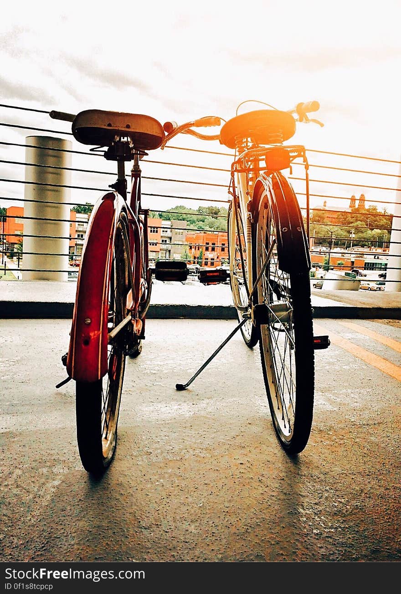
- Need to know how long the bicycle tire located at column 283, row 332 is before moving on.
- I make the bicycle tire located at column 283, row 332 about 0.68m.
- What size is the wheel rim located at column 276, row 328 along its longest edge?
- About 0.64m, I think.
